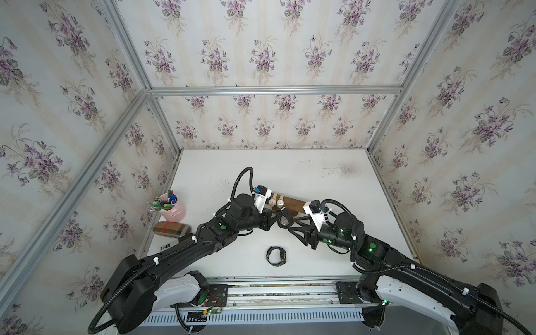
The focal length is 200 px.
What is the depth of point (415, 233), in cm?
92.5
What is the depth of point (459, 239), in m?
0.72
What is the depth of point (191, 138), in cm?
118.5
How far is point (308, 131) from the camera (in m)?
1.18
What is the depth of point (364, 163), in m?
1.16
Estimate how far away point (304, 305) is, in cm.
72.7
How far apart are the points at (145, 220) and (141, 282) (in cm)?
63.8
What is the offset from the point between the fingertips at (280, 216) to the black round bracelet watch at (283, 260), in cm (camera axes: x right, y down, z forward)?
1.0, 17.3, 2.1
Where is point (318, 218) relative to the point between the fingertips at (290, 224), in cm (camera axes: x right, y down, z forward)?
7.5, -4.0, -7.9
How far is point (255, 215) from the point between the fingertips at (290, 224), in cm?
12.8
